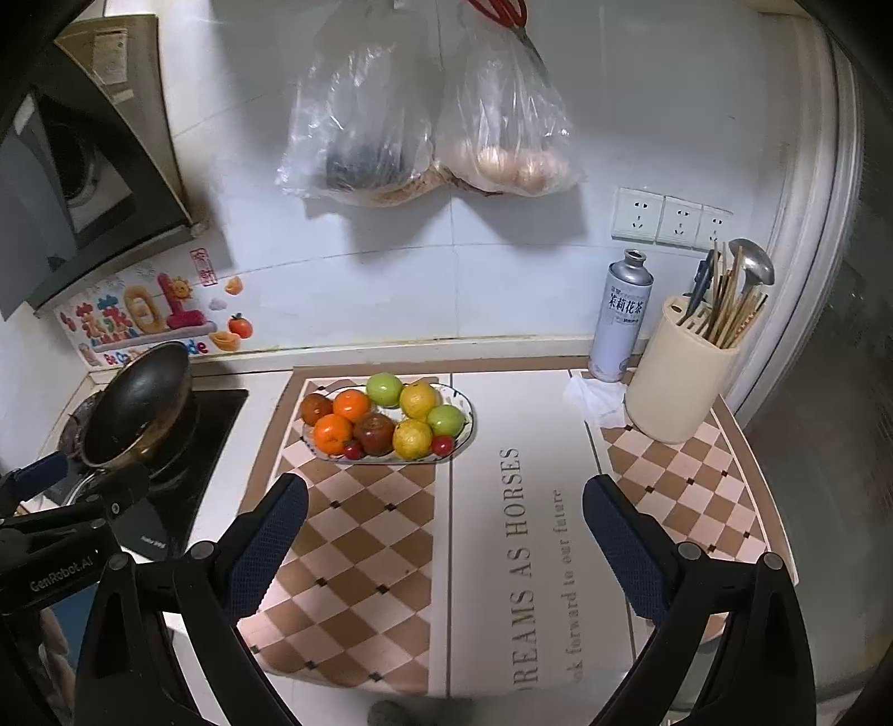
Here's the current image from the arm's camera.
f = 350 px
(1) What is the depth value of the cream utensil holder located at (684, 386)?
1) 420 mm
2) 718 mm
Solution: 1) 420 mm
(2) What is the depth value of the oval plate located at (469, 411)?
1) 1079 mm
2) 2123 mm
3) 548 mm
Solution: 3) 548 mm
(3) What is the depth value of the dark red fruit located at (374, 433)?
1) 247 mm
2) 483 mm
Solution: 2) 483 mm
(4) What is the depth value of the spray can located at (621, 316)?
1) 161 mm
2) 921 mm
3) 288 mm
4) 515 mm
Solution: 4) 515 mm
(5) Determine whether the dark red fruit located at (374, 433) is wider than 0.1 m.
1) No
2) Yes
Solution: 1) No
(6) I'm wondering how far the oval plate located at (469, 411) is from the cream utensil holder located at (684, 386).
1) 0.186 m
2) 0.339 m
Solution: 2) 0.339 m
